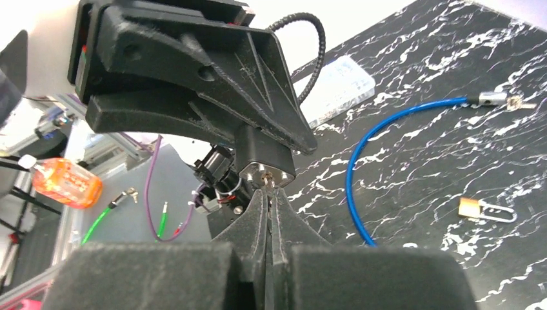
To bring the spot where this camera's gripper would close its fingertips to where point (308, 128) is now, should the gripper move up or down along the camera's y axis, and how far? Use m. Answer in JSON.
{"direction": "up", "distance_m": 0.038}

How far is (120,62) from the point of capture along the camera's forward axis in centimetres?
11.4

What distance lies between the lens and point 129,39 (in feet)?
0.353

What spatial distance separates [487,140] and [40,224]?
110.63 inches

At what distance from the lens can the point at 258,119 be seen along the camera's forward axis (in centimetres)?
15.4

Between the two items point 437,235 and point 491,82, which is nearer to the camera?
point 437,235

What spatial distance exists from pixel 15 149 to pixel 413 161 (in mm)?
1464

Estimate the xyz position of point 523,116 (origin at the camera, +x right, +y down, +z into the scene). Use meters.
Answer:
(0.451, -0.075, 0.500)

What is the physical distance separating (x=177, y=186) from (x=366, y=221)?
47.4 centimetres

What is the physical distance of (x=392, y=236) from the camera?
1.541 feet

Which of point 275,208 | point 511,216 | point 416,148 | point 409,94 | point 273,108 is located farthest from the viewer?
point 409,94

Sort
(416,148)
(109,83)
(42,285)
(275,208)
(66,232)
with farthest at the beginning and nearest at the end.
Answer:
(66,232) > (42,285) > (416,148) > (109,83) > (275,208)

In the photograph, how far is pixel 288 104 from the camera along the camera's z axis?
175 millimetres

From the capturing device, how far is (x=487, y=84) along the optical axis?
56.0 centimetres

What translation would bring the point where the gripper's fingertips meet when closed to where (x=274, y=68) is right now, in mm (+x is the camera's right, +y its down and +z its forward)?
(2, -76, 30)

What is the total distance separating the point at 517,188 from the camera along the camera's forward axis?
1.443 ft

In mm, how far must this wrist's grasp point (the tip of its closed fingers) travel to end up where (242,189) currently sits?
487

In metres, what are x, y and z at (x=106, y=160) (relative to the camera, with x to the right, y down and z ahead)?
(-0.559, 0.008, 0.924)

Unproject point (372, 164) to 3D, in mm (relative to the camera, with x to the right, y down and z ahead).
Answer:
(197, 13, 558)

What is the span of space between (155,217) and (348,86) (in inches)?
22.40

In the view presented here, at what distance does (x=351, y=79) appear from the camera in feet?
2.167

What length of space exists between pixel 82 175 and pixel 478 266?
930 mm

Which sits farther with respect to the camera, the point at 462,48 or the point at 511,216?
the point at 462,48

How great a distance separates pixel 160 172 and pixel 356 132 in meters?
0.536

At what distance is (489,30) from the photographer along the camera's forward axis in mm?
635

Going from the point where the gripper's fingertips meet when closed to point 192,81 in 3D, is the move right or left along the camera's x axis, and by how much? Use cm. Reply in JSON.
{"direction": "left", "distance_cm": 3.8}

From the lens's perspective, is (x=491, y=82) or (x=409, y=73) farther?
(x=409, y=73)
